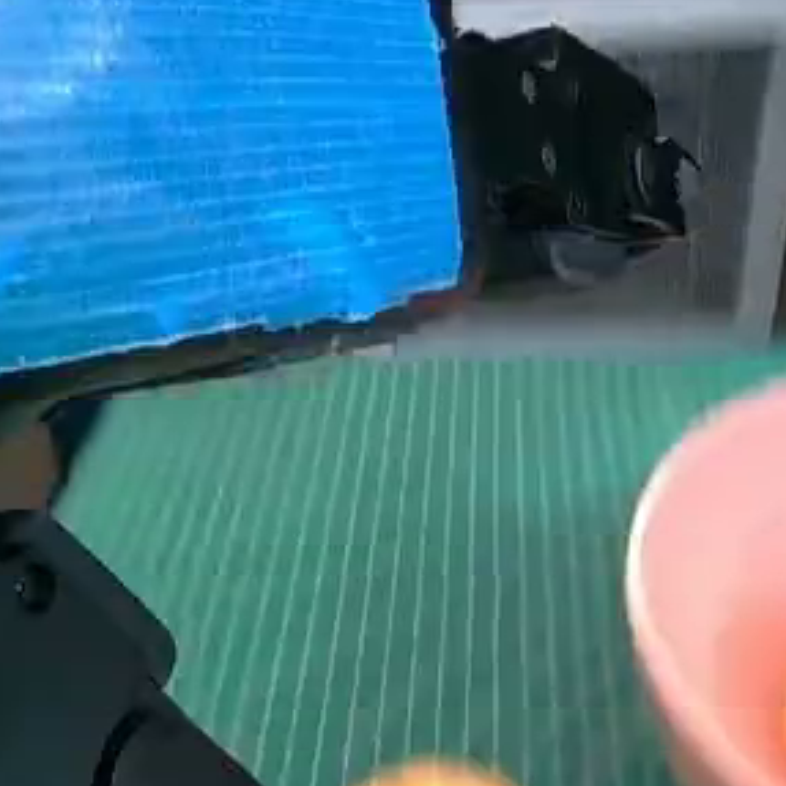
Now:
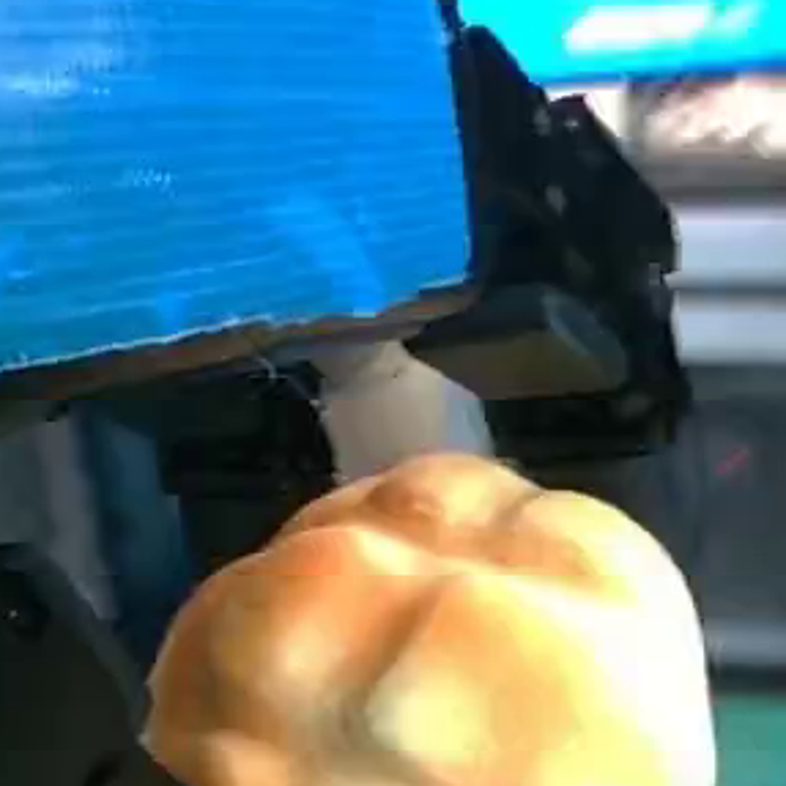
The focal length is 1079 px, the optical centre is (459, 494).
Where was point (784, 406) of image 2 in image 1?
[680, 91]
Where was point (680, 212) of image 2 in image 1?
out of view
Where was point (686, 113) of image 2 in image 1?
out of view
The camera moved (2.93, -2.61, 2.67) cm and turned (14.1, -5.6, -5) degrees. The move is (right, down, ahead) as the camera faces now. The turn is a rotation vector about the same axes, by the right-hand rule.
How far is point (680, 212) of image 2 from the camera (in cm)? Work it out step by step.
Match in image 1: out of view, so can't triangulate
Depth by eye ~ 105.8 cm
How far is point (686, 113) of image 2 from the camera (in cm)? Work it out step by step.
Match in image 1: out of view, so can't triangulate
Depth by eye ~ 132.2 cm
